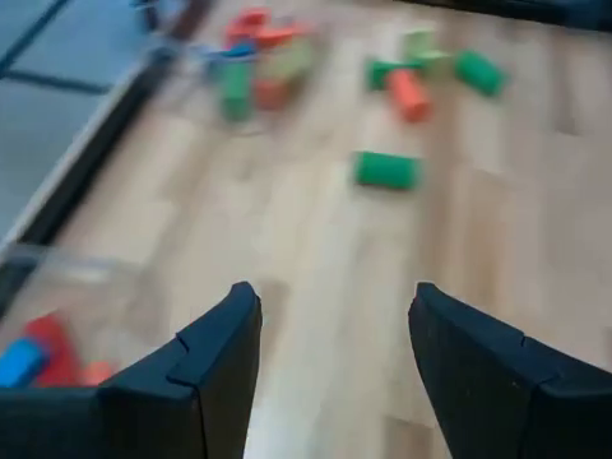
Hauling the green bar block at pixel <236, 69> over to the green cylinder at pixel <389, 171>, which side of the green bar block at pixel <236, 69> is the trailing side, right or left? Answer in JSON.

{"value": "left"}

Shove the green cylinder at pixel <389, 171> toward the green bar block at pixel <236, 69>: does it go right or left in this picture? Answer in JSON.

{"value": "left"}

